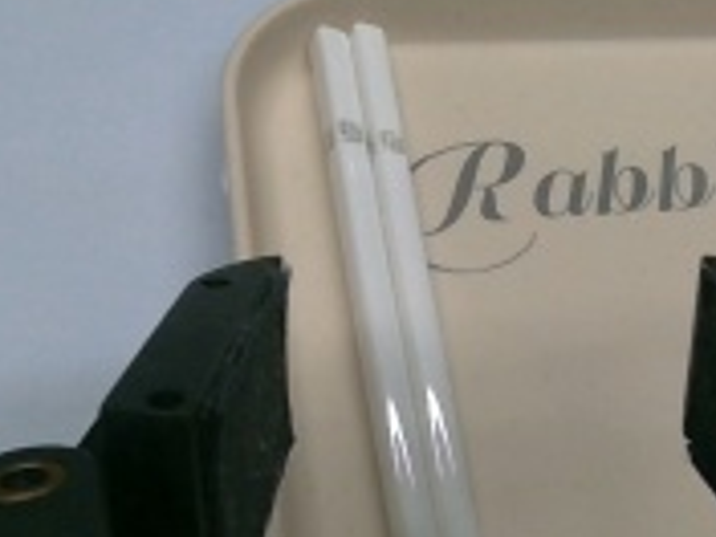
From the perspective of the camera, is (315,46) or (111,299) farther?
(315,46)

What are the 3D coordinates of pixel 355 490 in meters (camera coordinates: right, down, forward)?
(0.000, 0.035, 0.136)

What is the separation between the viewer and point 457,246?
165 mm

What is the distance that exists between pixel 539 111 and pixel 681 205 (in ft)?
0.12

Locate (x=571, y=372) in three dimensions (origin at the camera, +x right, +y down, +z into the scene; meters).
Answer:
(0.038, 0.018, 0.152)

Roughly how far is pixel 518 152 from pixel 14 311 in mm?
99

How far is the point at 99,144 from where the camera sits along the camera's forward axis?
6.95 inches

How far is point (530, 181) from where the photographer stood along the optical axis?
0.576ft

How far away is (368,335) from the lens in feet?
0.49

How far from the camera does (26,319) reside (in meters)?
0.15

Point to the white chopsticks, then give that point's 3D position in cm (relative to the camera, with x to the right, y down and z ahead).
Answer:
(396, 429), at (0.6, 2.6, 14.1)

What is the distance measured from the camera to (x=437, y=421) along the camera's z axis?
0.14 m

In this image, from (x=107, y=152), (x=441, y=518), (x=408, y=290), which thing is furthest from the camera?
(x=107, y=152)

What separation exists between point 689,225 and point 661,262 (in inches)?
0.48

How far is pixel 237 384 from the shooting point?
8.2 centimetres

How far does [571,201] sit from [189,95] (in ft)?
0.26

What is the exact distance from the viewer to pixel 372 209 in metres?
0.16

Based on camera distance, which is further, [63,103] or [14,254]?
[63,103]
